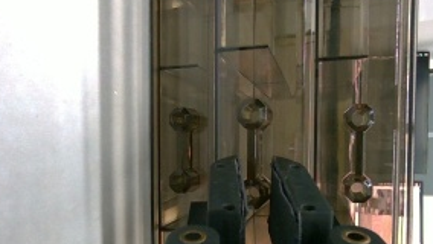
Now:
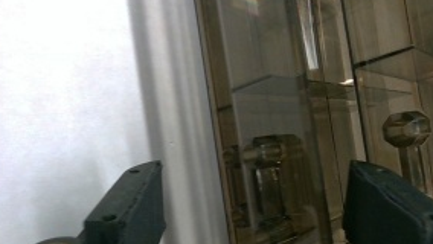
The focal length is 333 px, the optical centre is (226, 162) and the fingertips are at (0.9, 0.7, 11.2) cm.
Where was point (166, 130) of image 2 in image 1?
[114, 77]
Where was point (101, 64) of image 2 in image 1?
out of view
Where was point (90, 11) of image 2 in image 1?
out of view
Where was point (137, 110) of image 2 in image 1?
[95, 57]
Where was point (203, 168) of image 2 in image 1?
[139, 123]
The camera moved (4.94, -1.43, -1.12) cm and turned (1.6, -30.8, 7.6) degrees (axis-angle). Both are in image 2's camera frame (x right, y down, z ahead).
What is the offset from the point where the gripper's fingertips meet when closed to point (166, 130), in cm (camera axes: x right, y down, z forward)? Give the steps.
Match in image 1: (114, 77)
Lens distortion: small
Corrected for the turn = (114, 77) rotated by (-1.6, 30.8, -7.6) degrees = (288, 93)
Shift in x = 288 - 166 = 122 px
Pixels from centre = 288 - 226 = 62 px
Depth = (focal length · move right - pixels from centre · move ahead) / shift = (333 · 4.94 - 62 · (-1.12)) / 122 = (1645.02 - (-69.44)) / 122 = 1714.46 / 122 = 14.1 cm
Right of the camera = (x - centre x) · depth / focal length = (166 - 226) · 14.1 / 333 = -2.5 cm
Down from the camera = (y - centre y) · depth / focal length = (130 - 162) · 14.1 / 333 = -1.4 cm
From the fingertips = (right, down, depth) - fingertips = (-2.5, -1.4, 14.1) - (0.9, 0.7, 11.2) = (-3.4, -2.1, 2.9) cm
Between the fingers? no
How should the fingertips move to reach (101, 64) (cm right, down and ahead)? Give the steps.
Match in image 1: out of view, so can't triangulate
Depth by eye ≈ 12.5 cm
Right of the camera = (x - centre x) · depth / focal length = (101 - 226) · 12.5 / 333 = -4.7 cm
Down from the camera = (y - centre y) · depth / focal length = (64 - 162) · 12.5 / 333 = -3.7 cm
From the fingertips = (right, down, depth) - fingertips = (-4.7, -3.7, 12.5) - (0.9, 0.7, 11.2) = (-5.6, -4.4, 1.3) cm
Between the fingers? no
